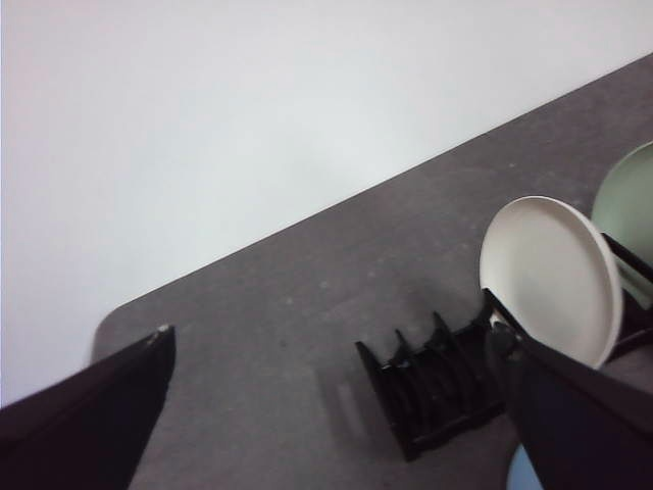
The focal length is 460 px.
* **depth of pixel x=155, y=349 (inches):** 4.5
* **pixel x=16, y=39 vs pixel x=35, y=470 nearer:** pixel x=35, y=470
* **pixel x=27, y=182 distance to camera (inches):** 29.6
